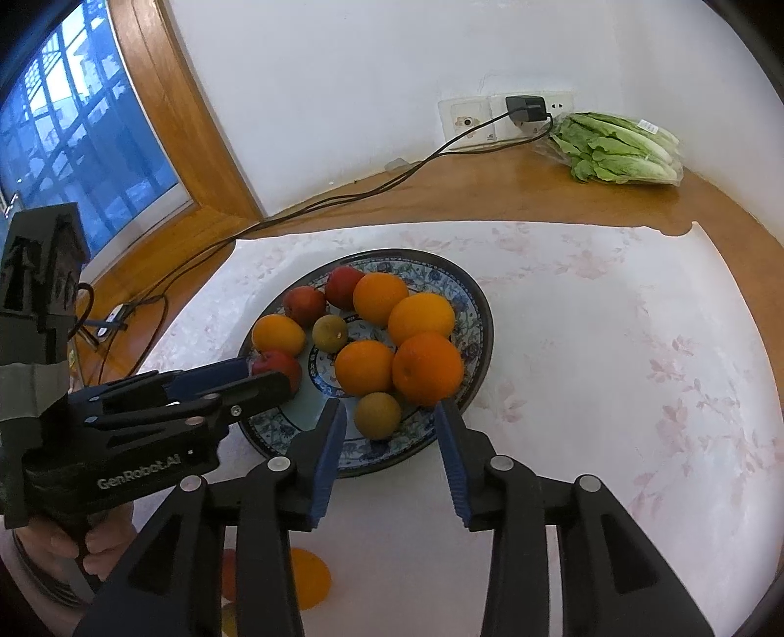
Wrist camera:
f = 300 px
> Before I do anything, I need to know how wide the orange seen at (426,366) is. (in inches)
1.3 inches
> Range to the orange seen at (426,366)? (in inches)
5.4 inches
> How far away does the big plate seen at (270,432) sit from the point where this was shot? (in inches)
6.4 inches
